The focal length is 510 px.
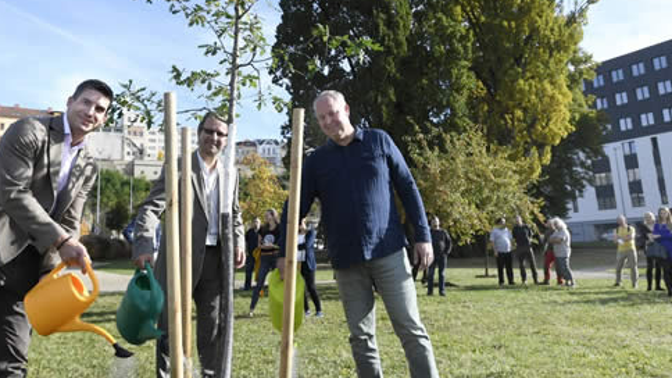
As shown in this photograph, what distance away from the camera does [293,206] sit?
2443 mm

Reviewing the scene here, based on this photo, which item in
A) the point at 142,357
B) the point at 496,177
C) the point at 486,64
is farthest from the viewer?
the point at 486,64

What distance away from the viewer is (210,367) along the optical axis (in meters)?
3.51

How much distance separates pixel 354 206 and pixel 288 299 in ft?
2.96

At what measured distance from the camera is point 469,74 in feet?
70.9

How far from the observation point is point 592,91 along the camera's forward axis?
6227 centimetres

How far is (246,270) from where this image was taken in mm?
14169

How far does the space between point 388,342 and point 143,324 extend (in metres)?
4.06

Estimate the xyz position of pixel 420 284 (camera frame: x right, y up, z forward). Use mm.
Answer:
(2368, -2796, 15474)

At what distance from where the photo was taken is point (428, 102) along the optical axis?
21150 mm

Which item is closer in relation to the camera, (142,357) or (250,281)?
(142,357)

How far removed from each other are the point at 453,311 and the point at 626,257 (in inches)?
275

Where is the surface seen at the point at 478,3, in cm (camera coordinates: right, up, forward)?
(566, 757, 2203)

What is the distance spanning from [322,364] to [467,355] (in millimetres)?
1541

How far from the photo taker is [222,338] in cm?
282

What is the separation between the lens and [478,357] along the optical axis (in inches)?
211

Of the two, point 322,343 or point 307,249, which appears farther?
point 307,249

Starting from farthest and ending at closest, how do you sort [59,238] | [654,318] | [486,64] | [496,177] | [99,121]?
[486,64], [496,177], [654,318], [99,121], [59,238]

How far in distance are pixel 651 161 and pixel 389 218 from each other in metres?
61.1

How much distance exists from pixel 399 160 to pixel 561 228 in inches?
465

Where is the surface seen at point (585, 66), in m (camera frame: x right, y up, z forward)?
(10.80, 5.42, 24.52)

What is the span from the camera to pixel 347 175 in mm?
3207

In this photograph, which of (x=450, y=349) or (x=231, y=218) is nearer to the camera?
(x=231, y=218)
